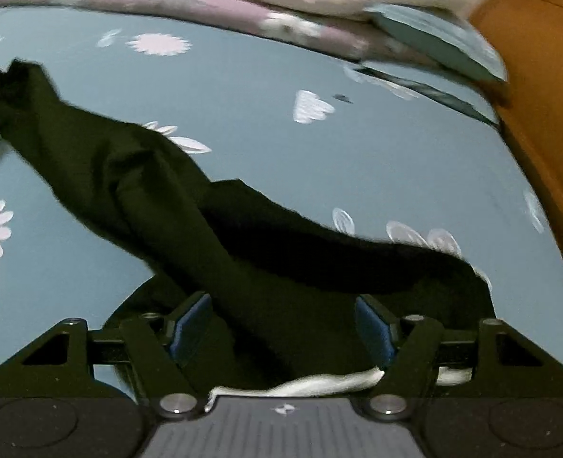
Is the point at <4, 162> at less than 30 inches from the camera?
yes

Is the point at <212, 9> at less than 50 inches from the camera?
yes

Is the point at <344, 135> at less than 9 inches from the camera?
no

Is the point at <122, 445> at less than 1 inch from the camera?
no

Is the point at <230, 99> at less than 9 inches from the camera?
no

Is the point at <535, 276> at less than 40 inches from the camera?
yes

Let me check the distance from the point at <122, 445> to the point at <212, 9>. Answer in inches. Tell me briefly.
Just about 37.6 inches.

